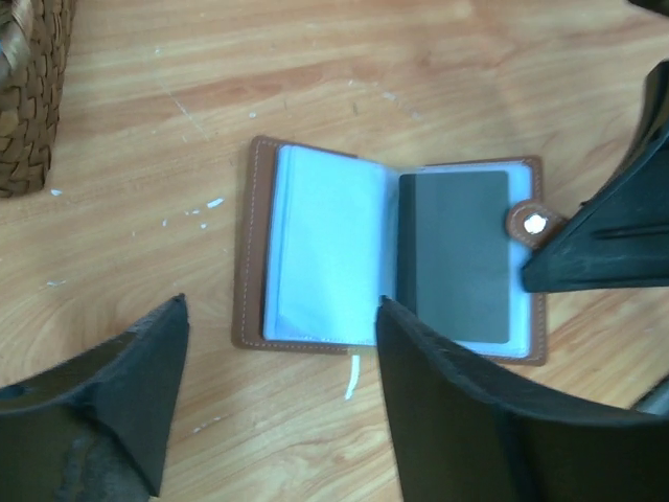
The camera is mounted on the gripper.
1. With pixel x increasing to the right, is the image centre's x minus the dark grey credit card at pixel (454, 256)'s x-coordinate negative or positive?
negative
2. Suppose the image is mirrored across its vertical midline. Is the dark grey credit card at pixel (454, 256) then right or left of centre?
left
